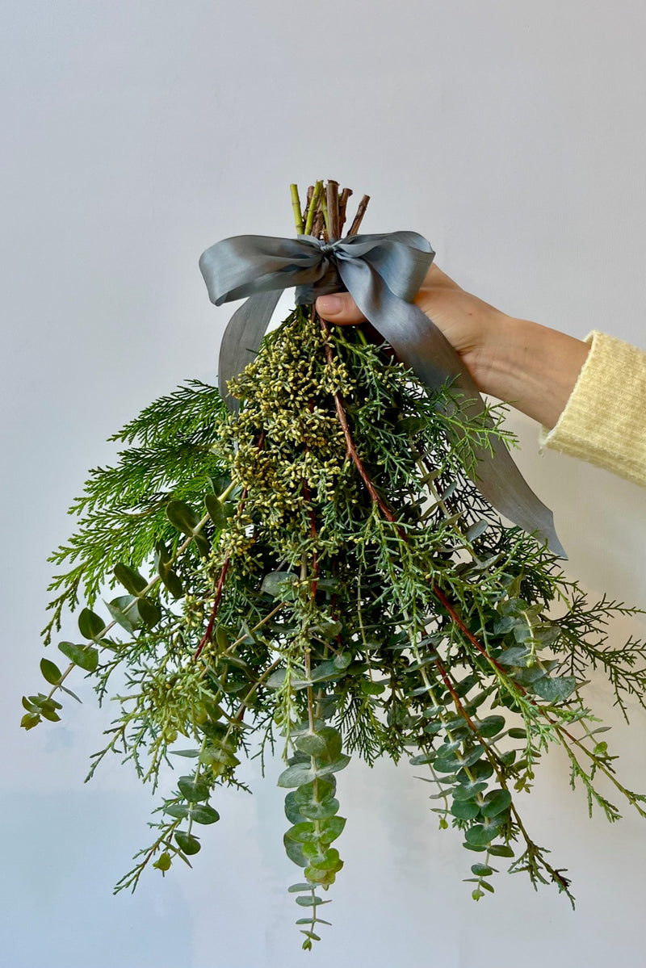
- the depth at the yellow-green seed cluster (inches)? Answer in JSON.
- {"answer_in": 26.8}
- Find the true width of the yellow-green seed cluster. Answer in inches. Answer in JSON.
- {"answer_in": 2.7}
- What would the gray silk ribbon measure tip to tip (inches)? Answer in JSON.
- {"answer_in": 11.1}
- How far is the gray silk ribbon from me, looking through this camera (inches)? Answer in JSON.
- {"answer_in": 29.1}
